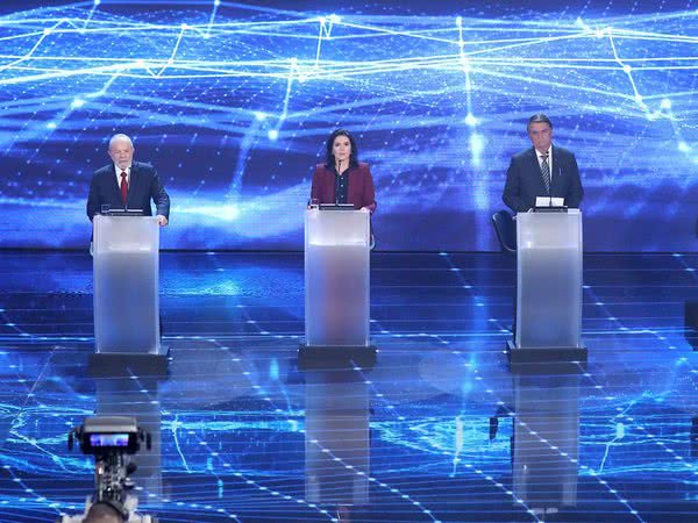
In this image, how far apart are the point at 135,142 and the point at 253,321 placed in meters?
6.66

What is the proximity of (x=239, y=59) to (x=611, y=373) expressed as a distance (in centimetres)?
964

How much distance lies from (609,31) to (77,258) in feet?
15.2

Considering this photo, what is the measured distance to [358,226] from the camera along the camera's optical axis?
1456cm

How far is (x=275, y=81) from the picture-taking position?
23357 mm

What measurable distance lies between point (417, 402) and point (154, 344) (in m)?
1.83

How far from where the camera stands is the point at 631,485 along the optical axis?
10497 millimetres

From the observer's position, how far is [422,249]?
78.5ft

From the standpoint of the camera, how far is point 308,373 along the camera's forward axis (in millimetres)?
14288

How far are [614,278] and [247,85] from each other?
13.7 ft

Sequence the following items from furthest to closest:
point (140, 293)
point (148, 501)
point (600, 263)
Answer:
1. point (600, 263)
2. point (140, 293)
3. point (148, 501)

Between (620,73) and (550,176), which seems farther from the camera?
(620,73)

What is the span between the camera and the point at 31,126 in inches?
923

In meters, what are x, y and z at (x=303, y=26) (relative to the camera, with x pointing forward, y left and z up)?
(23.30, 0.37, 1.90)

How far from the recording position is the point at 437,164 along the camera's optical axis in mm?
23551

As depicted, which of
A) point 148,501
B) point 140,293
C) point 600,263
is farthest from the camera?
point 600,263

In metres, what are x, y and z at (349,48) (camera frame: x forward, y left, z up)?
(23.30, 0.00, 1.72)

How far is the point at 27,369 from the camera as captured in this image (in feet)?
47.4

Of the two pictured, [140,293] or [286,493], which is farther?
[140,293]

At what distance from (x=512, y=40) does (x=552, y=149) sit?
7.75 meters

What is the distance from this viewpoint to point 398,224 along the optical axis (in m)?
23.8

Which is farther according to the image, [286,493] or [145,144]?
[145,144]

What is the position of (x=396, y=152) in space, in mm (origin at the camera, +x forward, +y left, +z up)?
(23533, -384, 887)
